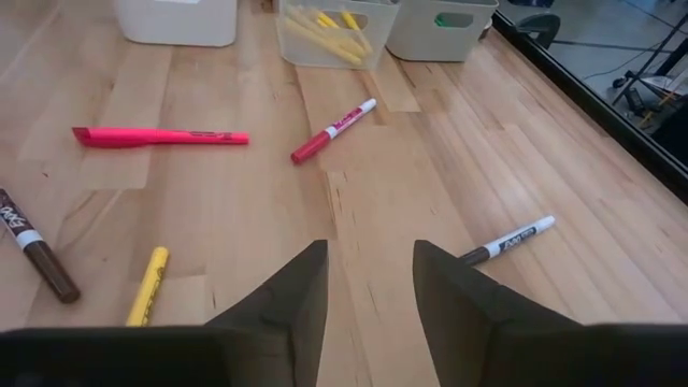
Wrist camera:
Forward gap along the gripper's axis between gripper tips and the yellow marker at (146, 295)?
Roughly 73 mm.
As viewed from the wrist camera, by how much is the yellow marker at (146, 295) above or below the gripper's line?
Estimate: 69 mm down.
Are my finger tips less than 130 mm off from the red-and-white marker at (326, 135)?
no
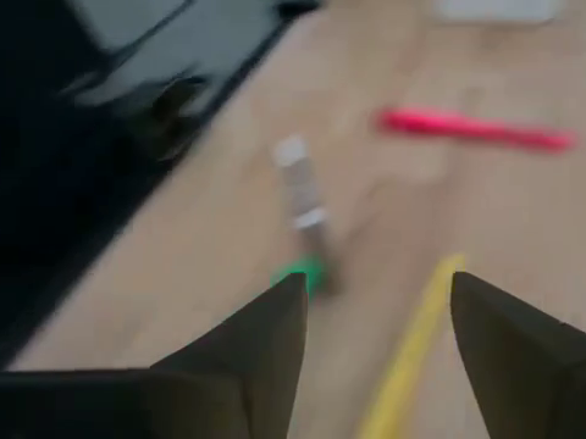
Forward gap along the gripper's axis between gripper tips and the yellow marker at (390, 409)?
Roughly 40 mm.
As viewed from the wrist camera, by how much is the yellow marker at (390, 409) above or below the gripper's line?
Estimate: 84 mm down.
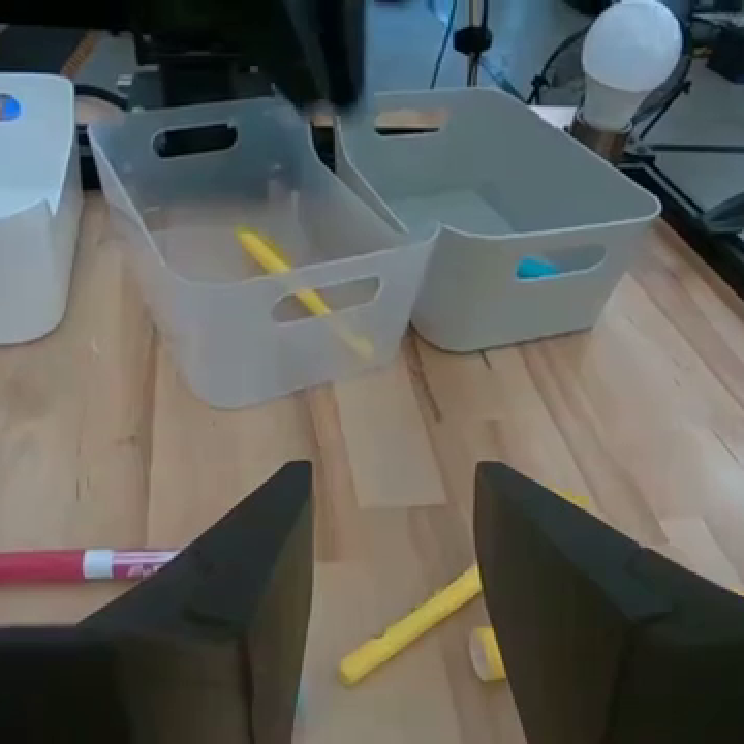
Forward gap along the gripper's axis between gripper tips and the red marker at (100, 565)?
Roughly 123 mm.
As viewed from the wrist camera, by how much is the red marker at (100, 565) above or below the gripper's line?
Estimate: 105 mm down.
